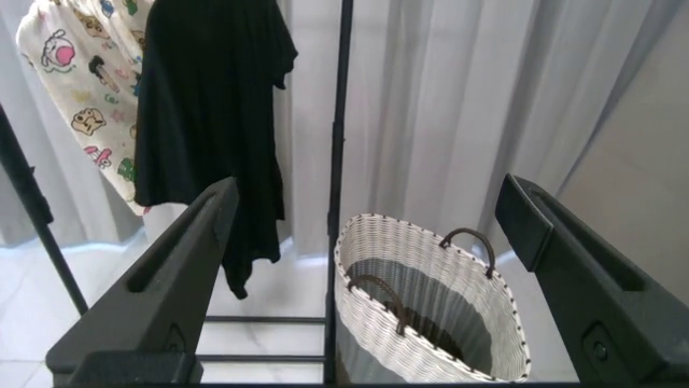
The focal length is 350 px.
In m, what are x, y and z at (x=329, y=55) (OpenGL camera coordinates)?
(-0.036, 0.422, -1.050)

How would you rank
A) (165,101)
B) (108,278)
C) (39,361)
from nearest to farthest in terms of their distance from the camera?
(165,101), (39,361), (108,278)

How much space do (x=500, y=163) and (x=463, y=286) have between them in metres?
0.606

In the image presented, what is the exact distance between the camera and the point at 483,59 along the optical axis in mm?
1076

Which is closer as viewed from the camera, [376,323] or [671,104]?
[376,323]

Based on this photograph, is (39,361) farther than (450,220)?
No

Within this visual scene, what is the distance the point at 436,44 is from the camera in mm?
1044

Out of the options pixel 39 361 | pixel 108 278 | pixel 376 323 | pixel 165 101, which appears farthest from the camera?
pixel 108 278

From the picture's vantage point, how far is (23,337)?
3.289 feet

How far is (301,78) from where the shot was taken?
1083 mm

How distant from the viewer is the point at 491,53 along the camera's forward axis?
106.8cm

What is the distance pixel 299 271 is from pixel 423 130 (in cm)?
70.0

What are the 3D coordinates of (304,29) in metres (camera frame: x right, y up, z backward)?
(-0.112, 0.487, -1.017)

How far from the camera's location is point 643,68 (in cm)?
112.4

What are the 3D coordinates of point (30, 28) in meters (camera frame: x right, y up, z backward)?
(-0.483, 0.256, -0.524)

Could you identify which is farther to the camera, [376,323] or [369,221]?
[369,221]

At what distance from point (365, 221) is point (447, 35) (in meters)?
0.614

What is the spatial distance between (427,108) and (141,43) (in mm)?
824

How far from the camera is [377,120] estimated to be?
1.138 metres

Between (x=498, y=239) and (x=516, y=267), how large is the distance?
0.137 meters

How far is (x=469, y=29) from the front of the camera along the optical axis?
3.378ft

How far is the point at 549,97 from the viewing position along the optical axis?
117.3 cm

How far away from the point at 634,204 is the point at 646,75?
423 millimetres
